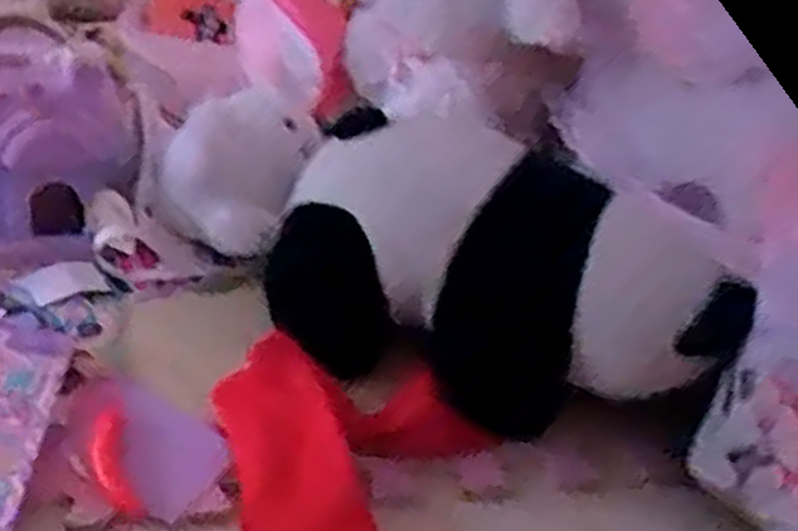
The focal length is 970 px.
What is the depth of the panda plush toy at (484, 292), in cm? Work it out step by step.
Edges: (307, 166), (731, 361)
Real size ≈ 34.9 cm
Apparent size = √((731 − 307)² + (361 − 166)²) = 467 px
Depth = focal length × real size / apparent size = 970 × 34.9 / 467 = 72.5 cm
